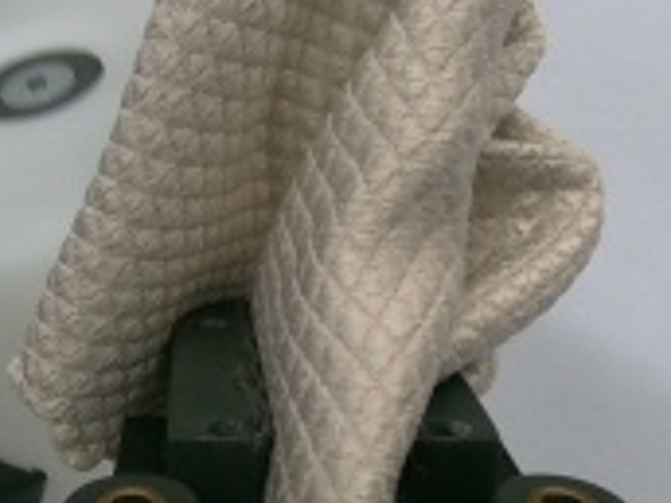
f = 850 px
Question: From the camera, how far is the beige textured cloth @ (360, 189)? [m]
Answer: 0.082

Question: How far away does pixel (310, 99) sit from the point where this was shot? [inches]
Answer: 3.4

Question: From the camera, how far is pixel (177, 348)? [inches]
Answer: 3.5

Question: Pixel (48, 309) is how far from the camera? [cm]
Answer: 8.6

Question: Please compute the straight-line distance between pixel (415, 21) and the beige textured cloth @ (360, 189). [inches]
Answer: 0.6

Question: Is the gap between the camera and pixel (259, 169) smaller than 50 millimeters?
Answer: no

